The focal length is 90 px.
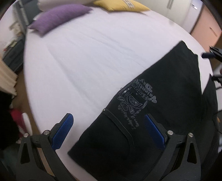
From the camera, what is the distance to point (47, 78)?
196mm

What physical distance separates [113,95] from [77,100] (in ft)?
0.256

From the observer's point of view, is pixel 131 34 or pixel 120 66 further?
pixel 131 34

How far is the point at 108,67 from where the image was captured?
0.710ft

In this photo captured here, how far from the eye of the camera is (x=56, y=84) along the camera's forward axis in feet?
0.626

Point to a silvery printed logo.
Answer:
(137, 94)

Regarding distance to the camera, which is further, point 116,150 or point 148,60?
point 148,60

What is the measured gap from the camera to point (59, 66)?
214 millimetres

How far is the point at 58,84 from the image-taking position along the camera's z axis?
0.627 ft

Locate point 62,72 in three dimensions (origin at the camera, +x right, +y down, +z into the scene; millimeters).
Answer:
(-124, -46, 205)

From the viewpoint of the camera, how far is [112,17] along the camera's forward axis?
398 mm

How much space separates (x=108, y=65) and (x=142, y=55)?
0.120 metres

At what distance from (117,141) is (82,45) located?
0.953 feet

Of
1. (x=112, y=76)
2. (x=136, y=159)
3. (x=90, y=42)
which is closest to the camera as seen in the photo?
(x=136, y=159)

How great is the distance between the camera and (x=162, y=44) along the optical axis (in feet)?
0.960

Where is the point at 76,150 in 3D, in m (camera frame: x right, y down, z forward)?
(-0.063, 0.118, 0.130)

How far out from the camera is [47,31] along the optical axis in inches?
11.53

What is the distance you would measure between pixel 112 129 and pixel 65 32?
0.436 metres
